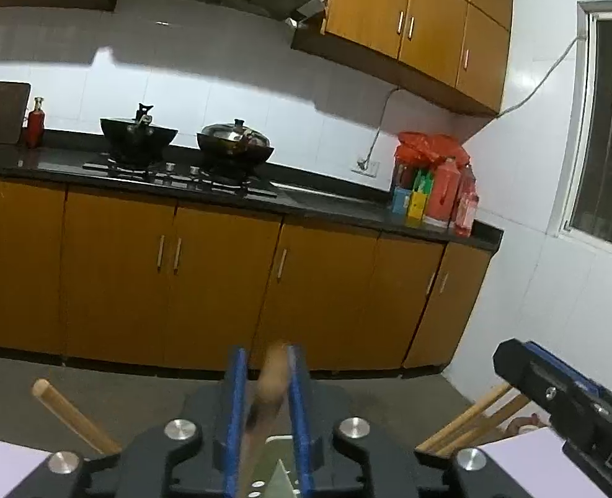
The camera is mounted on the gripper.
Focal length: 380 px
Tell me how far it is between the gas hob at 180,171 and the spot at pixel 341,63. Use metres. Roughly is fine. Approx. 1.1 m.
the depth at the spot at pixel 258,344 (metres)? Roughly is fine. Approx. 1.5 m.
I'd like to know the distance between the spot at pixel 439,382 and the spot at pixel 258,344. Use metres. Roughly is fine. Approx. 1.1 m.
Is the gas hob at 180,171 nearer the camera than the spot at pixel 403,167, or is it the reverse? The gas hob at 180,171.
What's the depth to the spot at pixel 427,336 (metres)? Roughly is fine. Approx. 1.9 m.
